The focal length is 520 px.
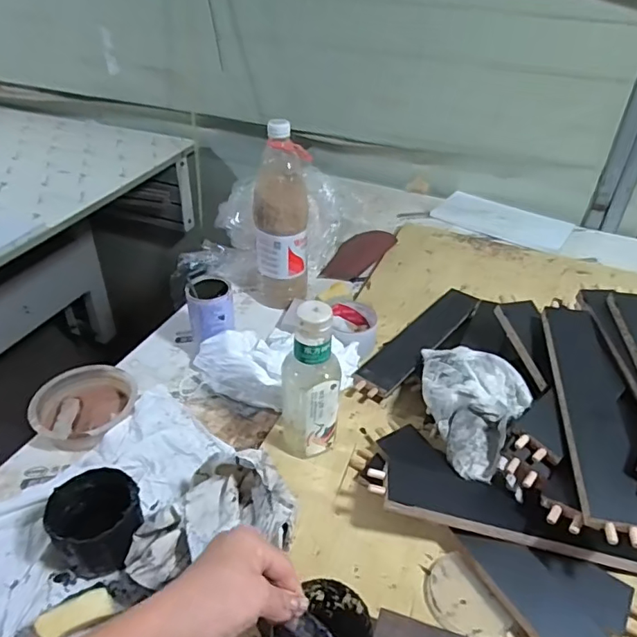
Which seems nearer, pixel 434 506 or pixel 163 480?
pixel 434 506

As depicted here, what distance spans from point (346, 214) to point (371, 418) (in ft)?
1.67

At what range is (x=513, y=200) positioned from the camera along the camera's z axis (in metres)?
1.33

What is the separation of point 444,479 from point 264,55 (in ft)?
3.85

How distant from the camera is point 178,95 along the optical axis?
1.45 m

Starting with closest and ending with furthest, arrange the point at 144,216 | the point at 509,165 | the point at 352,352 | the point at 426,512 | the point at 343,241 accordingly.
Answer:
the point at 426,512, the point at 352,352, the point at 343,241, the point at 509,165, the point at 144,216

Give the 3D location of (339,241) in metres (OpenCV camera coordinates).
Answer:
(0.043, -0.157, 1.059)

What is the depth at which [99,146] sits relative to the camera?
57.88 inches

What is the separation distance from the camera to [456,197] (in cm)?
125.4

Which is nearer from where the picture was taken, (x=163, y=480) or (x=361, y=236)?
(x=163, y=480)

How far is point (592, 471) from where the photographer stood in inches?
19.37

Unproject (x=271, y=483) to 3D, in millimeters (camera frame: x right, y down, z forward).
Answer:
(-52, 179, 565)

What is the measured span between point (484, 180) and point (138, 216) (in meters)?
1.02

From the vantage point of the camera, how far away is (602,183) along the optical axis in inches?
45.10

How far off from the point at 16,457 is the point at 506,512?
1.876 feet

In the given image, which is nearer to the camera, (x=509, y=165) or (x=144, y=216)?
(x=509, y=165)

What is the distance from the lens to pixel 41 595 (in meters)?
0.51

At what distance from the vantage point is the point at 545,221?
1.21m

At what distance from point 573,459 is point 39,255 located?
1.49 meters

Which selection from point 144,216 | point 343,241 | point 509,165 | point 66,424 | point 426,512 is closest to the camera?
point 426,512

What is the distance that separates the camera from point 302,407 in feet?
1.90

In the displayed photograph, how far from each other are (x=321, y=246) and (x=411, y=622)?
2.283 feet

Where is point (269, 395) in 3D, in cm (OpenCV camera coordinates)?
(-6.6, 10.4, 69.9)
